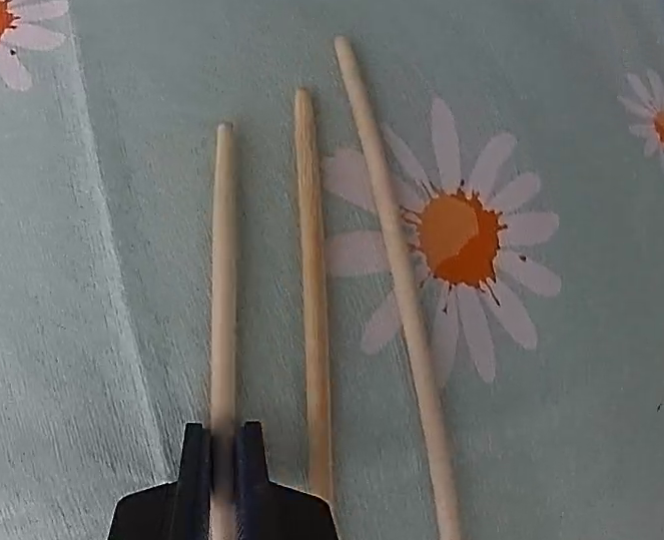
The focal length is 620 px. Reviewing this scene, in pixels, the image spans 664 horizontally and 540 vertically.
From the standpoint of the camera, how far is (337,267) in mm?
139

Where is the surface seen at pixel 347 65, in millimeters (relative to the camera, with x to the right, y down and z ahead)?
(5, -51, 148)

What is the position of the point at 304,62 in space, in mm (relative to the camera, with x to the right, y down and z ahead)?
(-6, -51, 147)

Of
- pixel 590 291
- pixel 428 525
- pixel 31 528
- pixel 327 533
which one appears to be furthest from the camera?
pixel 590 291

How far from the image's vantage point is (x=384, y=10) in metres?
0.156

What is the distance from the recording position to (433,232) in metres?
0.147

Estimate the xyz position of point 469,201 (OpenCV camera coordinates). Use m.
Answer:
(0.034, -0.017, 0.151)

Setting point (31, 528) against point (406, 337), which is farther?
point (406, 337)

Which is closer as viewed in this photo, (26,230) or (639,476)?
(26,230)

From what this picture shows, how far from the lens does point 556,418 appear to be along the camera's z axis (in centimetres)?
14.8

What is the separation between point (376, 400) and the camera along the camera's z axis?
0.448 feet

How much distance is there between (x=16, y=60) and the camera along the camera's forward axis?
130 mm

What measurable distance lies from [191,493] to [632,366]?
4.89 inches

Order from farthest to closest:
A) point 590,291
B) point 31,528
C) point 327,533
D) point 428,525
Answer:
point 590,291 → point 428,525 → point 31,528 → point 327,533

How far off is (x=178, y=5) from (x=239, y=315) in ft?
0.259

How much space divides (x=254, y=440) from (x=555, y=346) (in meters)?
0.082

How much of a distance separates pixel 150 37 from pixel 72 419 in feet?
0.301

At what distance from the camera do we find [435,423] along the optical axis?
13.8 cm

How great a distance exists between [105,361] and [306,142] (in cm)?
6.7

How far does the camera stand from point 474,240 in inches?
5.89

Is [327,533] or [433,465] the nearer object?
[327,533]

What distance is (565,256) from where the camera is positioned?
0.512 feet

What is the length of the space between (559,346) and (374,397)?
0.052m
